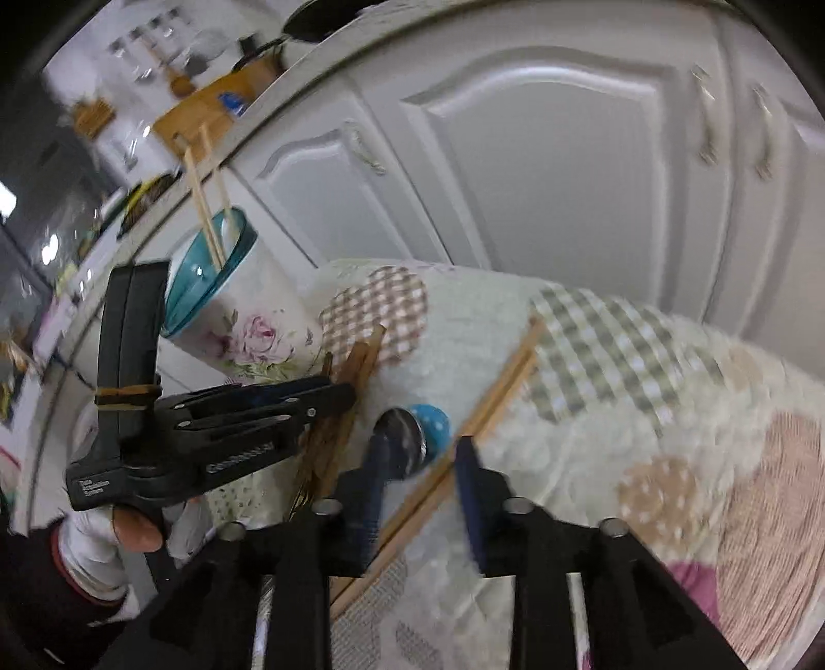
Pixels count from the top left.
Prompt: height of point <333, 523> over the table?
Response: 8.8 cm.

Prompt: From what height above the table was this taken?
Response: 15.8 cm.

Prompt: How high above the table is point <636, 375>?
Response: 0.0 cm.

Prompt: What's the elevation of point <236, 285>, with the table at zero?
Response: 10.1 cm.

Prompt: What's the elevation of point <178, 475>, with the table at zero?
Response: 10.7 cm.

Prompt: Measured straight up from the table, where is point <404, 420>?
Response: 1.8 cm.

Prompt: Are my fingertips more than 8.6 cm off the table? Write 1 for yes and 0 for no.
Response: 0.

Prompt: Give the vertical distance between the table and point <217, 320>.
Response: 9.5 cm.

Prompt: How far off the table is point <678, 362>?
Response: 0.0 cm.

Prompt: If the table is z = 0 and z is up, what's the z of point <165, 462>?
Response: 11.4 cm.

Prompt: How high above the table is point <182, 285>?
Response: 12.1 cm.

